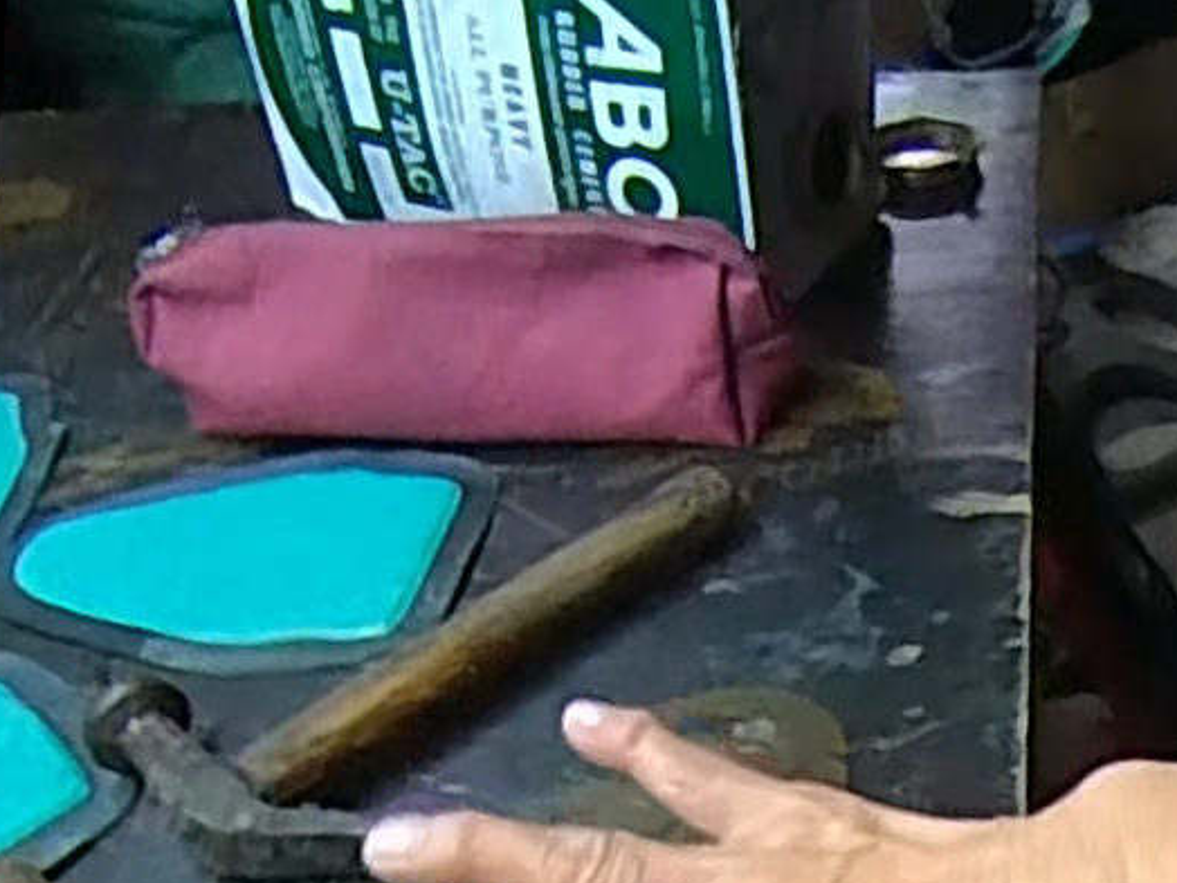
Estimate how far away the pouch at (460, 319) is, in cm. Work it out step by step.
Opposite edges: (129, 323), (791, 331)
Real size parallel to the image plane ~ 22.7 cm
Apparent size = sqrt((791 - 129)**2 + (331 - 323)**2) = 662 px
Focal length ~ 1680 px
Depth = focal length * real size / apparent size = 1680 * 22.7 / 662 = 57.6 cm
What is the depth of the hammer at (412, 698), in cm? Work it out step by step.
Opposite edges: (97, 756), (739, 515)
Real size parallel to the image plane ~ 20.1 cm
Apparent size = sqrt((739 - 97)**2 + (756 - 515)**2) = 686 px
Depth = focal length * real size / apparent size = 1680 * 20.1 / 686 = 49.2 cm
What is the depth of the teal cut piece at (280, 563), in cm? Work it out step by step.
Opposite edges: (11, 585), (491, 517)
Real size parallel to the image plane ~ 16.0 cm
Apparent size = sqrt((491 - 11)**2 + (585 - 517)**2) = 485 px
Depth = focal length * real size / apparent size = 1680 * 16.0 / 485 = 55.4 cm
